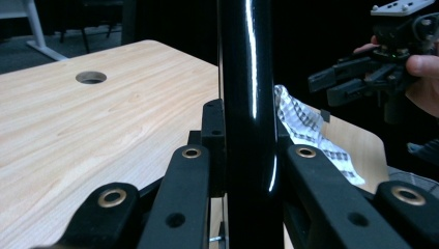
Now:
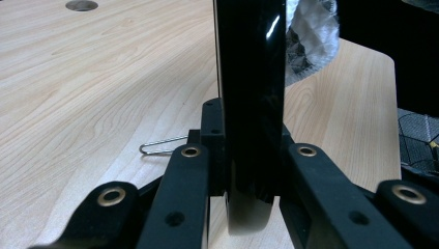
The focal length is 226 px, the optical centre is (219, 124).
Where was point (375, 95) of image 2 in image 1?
[369, 183]
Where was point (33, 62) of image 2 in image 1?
[38, 145]
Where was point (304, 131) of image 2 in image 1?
hidden
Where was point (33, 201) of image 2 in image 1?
out of view
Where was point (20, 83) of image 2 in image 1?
[22, 171]
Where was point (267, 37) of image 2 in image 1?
moved
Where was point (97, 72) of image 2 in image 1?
[102, 156]
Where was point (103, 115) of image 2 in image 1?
hidden
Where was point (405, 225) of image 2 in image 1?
on the gripper
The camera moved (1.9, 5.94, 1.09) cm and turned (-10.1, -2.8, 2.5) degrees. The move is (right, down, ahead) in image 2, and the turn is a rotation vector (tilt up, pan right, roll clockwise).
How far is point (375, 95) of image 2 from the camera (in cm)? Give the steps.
In image 1: (369, 183)
Lens distortion: small
Without the rotation = (369, 183) rotated by (10.1, 2.8, -2.5) degrees = (383, 136)
Disparity in y = 136 - 95 = 41 px
Pixels from centre = 136 - 124 = 12 px
Depth = (focal length * move down - pixels from centre * move ahead) / disparity = (226 * 5.94 - 12 * 1.09) / 41 = (1342.44 - 13.08) / 41 = 1329.36 / 41 = 32.4 cm
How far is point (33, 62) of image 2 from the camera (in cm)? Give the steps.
In image 1: (38, 145)
Lens distortion: small
Without the rotation = (38, 145) rotated by (10.1, 2.8, -2.5) degrees = (56, 112)
Disparity in y = 112 - 62 = 50 px
Pixels from centre = 112 - 124 = -12 px
Depth = (focal length * move down - pixels from centre * move ahead) / disparity = (226 * 5.94 - (-12) * 1.09) / 50 = (1342.44 - (-13.08)) / 50 = 1355.52 / 50 = 27.1 cm
